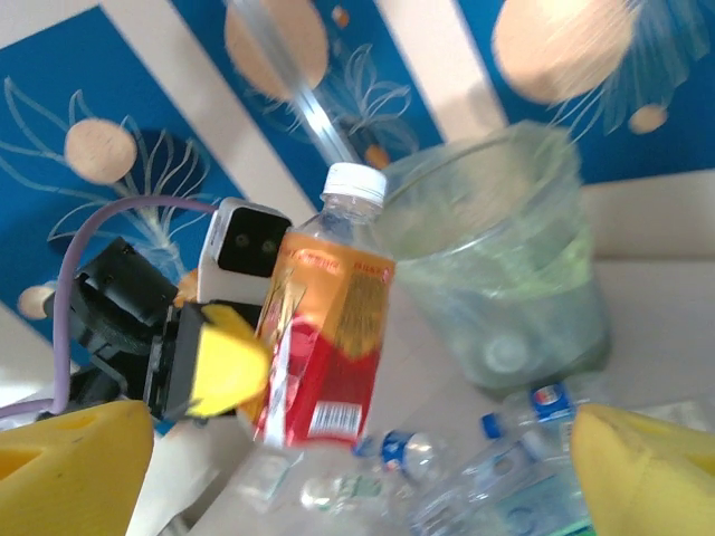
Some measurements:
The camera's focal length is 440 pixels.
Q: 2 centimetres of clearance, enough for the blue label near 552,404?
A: no
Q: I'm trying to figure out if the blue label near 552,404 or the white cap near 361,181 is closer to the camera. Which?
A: the white cap
